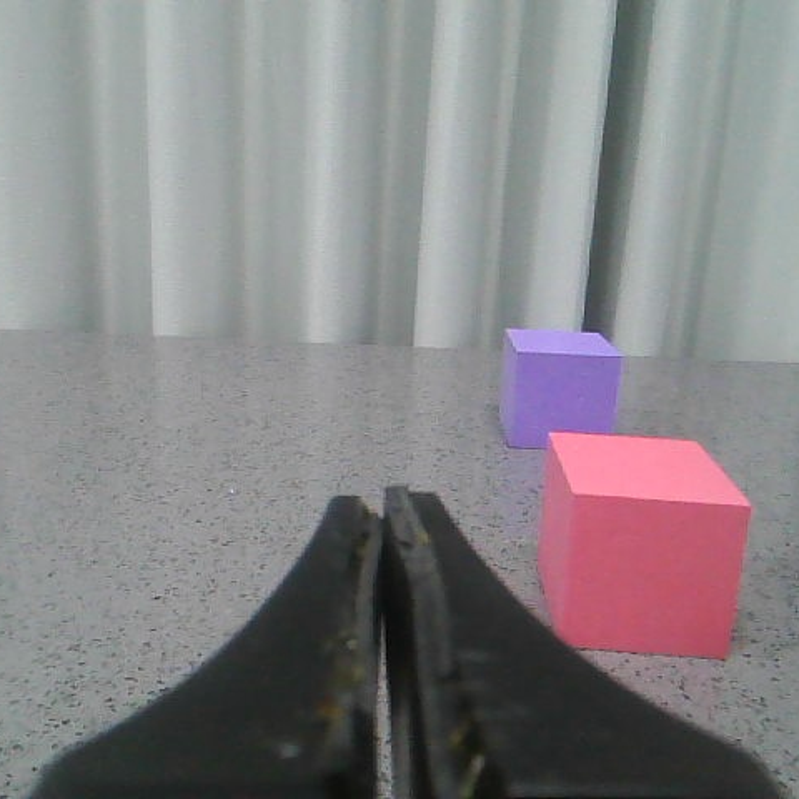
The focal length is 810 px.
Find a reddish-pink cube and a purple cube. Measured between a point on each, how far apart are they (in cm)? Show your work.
Reddish-pink cube: pixel (646, 516), depth ≈ 28.2 cm
Purple cube: pixel (561, 373), depth ≈ 47.6 cm
Difference in the image plane ≈ 4.9 cm
Depth difference = 47.6 - 28.2 = 19.4 cm
Distance = √(difference in the image plane² + depth difference²) = √(4.9² + 19.4²) = 20.0 cm
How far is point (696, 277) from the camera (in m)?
0.73
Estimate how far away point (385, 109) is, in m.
0.71
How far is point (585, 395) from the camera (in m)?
0.48
